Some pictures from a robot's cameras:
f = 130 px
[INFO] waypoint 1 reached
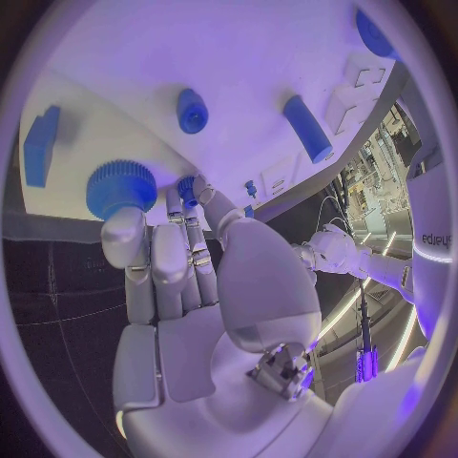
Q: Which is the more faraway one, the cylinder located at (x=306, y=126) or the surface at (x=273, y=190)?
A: The surface at (x=273, y=190)
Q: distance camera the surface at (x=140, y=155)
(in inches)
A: 2.9 inches
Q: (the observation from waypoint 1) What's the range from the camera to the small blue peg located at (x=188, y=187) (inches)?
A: 4.7 inches
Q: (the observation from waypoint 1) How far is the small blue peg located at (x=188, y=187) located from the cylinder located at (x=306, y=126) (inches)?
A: 4.2 inches
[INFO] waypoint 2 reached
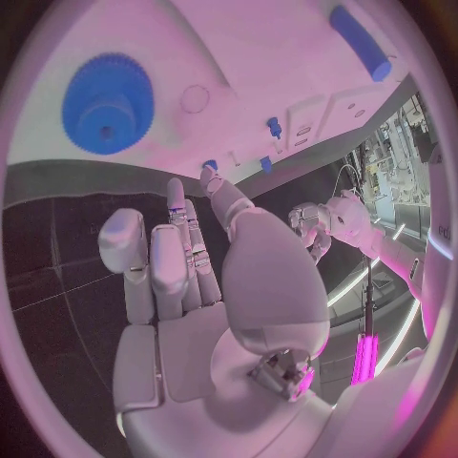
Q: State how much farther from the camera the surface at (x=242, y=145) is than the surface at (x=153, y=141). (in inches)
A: 2.8 inches
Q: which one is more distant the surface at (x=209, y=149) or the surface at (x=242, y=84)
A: The surface at (x=209, y=149)
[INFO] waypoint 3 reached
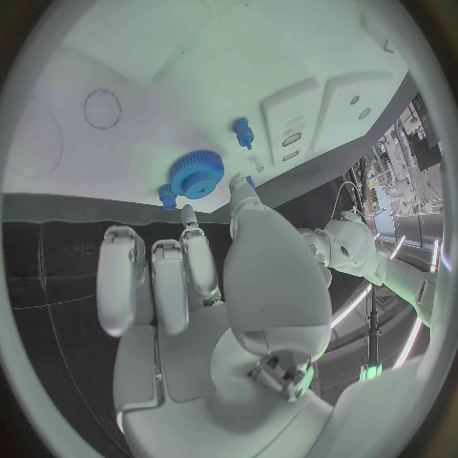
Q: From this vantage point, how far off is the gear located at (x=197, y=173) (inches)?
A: 4.6 inches
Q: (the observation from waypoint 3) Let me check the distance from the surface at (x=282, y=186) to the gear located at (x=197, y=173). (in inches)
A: 10.5 inches
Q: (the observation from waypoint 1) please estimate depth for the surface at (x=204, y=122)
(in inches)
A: 1.9 inches
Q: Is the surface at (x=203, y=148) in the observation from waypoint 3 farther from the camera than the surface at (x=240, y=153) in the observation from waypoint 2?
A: No
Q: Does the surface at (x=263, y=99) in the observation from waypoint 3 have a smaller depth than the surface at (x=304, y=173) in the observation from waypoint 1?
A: Yes
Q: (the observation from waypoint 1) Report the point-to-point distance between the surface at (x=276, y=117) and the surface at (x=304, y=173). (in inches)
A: 8.0 inches
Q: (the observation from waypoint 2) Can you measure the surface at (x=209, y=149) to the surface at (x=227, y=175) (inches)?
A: 4.4 inches
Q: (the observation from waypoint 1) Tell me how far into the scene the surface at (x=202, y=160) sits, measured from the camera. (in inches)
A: 3.7 inches
